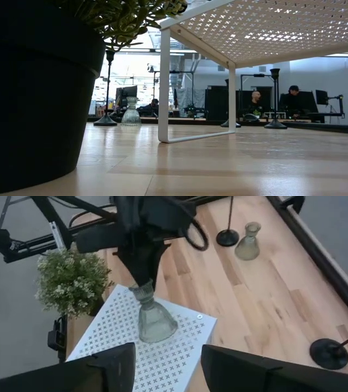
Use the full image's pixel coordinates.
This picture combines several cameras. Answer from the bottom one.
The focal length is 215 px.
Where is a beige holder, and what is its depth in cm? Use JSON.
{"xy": [246, 241], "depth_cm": 59.3}
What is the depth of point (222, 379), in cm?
8.5
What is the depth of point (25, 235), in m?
2.520
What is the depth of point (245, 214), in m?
0.705
